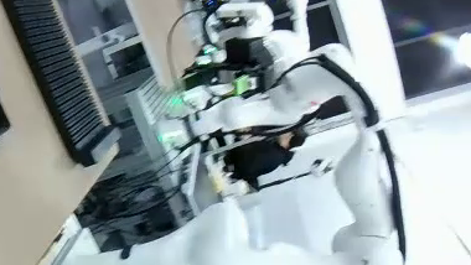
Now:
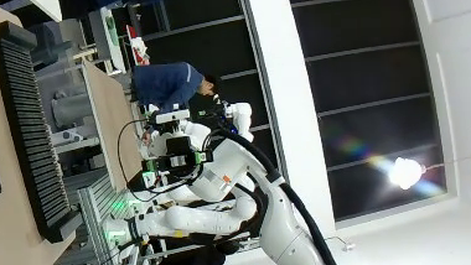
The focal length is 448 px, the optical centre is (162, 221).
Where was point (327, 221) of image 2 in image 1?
[397, 100]
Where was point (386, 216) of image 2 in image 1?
[455, 93]
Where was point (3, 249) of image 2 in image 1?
[24, 187]
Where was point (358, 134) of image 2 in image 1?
[421, 8]
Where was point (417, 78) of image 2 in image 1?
out of view
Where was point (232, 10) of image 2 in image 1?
out of view
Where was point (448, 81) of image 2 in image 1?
out of view
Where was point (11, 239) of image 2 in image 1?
[35, 172]
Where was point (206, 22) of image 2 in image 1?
out of view
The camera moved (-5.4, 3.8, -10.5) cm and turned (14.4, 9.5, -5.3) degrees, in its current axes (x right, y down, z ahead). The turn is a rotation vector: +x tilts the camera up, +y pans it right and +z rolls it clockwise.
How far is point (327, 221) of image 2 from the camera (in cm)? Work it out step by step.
In image 1: (397, 100)
Lens distortion: too large to triangulate
Depth: about 514.7 cm
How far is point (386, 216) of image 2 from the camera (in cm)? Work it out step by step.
In image 1: (455, 93)
Lens distortion: too large to triangulate
Depth: about 497.7 cm
